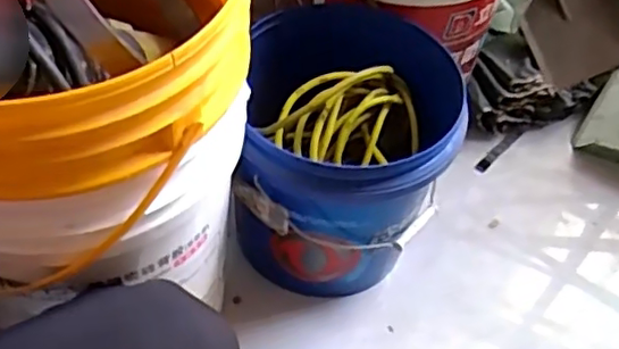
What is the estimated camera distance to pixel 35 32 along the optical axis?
0.420 metres

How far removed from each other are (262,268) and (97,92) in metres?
0.489

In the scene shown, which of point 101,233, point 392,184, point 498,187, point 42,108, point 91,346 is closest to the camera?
point 42,108

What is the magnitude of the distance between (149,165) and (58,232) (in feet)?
0.292

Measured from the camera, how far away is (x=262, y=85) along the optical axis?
2.885 feet

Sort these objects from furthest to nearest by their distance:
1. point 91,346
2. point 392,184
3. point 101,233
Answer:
point 392,184
point 101,233
point 91,346

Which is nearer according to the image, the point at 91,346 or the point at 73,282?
the point at 91,346

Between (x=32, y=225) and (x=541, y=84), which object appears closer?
(x=32, y=225)

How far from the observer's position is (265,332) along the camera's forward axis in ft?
2.765

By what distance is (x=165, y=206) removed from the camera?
52.7 centimetres

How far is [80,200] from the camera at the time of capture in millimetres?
482

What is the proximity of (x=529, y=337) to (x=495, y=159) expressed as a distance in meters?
0.302

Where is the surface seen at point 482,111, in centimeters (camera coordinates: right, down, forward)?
(25.8, -9.4, 105.1)

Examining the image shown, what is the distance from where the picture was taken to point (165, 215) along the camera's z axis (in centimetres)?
53.4

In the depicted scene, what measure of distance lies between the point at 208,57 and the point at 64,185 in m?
0.130

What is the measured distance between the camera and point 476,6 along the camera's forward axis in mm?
873

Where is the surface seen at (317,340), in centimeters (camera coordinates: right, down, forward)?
(1.0, 20.3, 84.0)

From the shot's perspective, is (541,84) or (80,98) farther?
(541,84)

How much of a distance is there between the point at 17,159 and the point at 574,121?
2.997 ft

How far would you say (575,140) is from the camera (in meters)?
1.090

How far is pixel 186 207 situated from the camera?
0.548 meters

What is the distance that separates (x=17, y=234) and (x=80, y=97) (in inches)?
5.69

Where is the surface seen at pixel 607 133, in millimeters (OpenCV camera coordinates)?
(463, -63, 1100)
